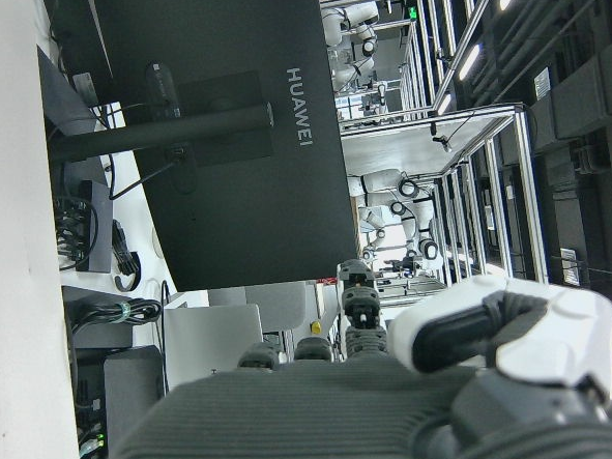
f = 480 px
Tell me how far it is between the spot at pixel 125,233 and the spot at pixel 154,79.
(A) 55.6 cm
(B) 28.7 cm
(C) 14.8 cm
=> B
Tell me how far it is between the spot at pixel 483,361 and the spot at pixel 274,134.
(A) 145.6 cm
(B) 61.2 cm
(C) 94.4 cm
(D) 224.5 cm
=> B
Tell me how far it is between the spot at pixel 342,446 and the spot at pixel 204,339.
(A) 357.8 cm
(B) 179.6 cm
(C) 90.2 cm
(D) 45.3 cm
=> C
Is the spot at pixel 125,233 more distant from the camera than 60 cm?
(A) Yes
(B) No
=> A
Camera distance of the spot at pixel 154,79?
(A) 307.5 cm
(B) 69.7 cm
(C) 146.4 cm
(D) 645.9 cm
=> B
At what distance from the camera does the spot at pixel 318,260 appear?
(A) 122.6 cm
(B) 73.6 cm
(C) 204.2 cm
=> B
